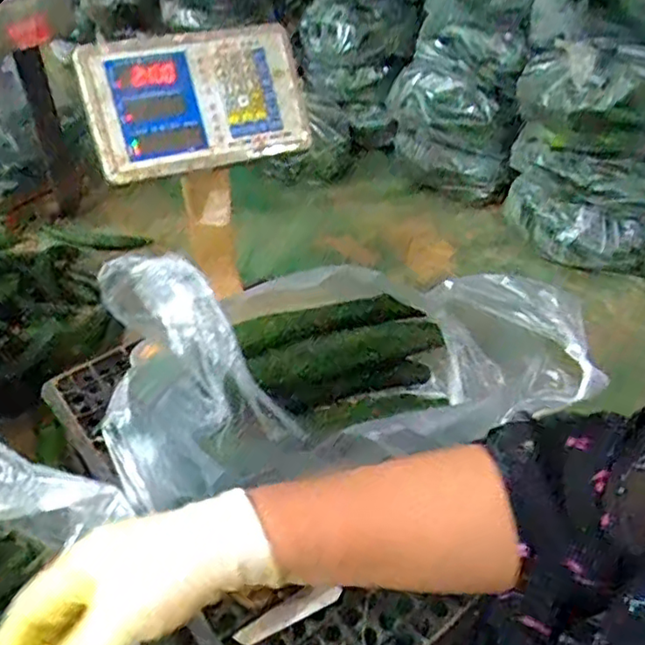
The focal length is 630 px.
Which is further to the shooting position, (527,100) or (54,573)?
(527,100)

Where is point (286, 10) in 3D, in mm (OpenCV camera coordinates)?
(-95, -823, 1649)

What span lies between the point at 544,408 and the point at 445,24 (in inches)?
45.40

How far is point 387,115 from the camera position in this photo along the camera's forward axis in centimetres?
162.9

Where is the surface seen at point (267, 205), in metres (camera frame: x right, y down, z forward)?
(-0.130, -0.273, 1.466)

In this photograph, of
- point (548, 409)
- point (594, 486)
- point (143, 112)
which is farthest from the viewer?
point (143, 112)

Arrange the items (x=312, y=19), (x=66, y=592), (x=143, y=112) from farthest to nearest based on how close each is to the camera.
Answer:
(x=312, y=19) → (x=143, y=112) → (x=66, y=592)

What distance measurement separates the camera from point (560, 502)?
0.323 m

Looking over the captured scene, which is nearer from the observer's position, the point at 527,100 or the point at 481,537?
the point at 481,537

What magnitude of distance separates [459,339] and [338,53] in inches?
45.39

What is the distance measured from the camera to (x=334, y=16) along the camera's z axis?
1570 mm

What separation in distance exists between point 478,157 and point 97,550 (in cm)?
133.4

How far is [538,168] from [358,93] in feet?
1.789

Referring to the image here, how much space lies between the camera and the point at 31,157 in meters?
1.460

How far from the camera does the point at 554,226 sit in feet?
4.664

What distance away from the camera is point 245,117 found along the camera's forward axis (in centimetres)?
72.0

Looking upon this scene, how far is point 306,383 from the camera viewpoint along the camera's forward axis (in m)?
0.683

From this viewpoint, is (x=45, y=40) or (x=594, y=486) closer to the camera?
(x=594, y=486)

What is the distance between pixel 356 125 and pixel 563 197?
616mm

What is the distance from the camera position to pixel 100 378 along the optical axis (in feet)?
2.850

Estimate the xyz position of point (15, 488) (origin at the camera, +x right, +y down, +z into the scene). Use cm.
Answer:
(-28.4, 15.3, 58.0)

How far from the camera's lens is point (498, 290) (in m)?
0.569

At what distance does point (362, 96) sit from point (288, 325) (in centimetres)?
114.7
